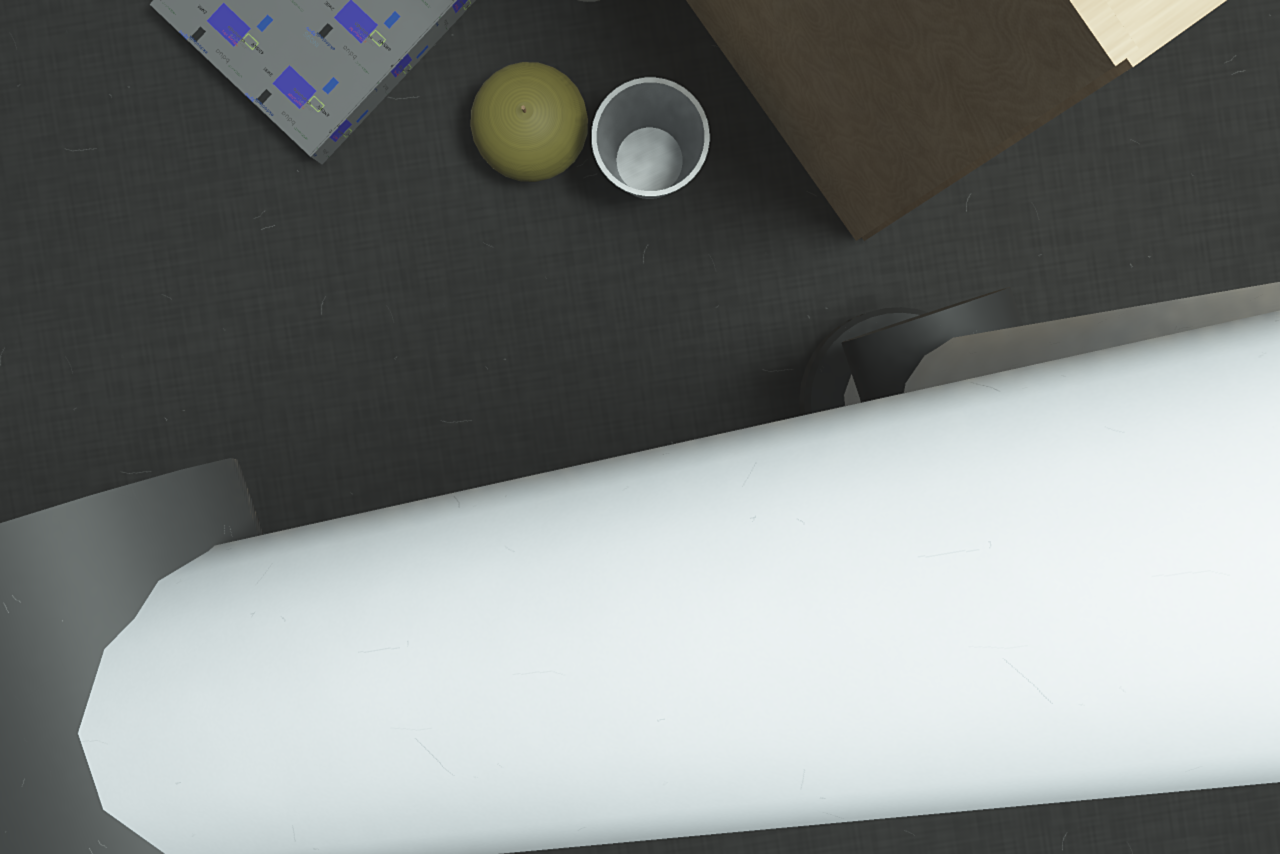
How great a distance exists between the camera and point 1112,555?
0.19 m

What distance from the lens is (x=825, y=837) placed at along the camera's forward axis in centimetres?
91.7

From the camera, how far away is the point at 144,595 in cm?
27.7

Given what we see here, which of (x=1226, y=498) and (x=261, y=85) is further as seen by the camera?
(x=261, y=85)

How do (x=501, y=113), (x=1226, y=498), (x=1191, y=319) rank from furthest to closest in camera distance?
(x=501, y=113) > (x=1191, y=319) > (x=1226, y=498)

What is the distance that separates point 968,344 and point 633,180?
14.02 inches

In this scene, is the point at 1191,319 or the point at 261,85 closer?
the point at 1191,319

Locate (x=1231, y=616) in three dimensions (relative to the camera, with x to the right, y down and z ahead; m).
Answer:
(0.084, 0.027, 0.183)

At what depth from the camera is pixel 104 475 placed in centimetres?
90.9

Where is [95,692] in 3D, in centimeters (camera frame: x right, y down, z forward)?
(-11.4, 5.5, 26.8)

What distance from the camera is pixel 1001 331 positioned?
1.908ft

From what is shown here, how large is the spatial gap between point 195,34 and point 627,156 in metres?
0.30

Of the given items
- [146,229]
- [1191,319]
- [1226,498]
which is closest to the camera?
[1226,498]

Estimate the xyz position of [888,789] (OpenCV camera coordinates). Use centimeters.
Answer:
(4.1, 6.0, 21.3)

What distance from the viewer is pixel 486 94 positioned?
2.752ft

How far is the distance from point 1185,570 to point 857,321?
2.287 ft

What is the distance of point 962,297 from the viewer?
905mm

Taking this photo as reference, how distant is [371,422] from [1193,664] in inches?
30.39

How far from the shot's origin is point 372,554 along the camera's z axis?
254 millimetres

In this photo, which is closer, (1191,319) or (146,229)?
(1191,319)

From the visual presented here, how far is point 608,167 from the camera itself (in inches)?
32.85

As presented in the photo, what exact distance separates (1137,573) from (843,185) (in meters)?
0.67

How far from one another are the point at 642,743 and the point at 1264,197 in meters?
0.84
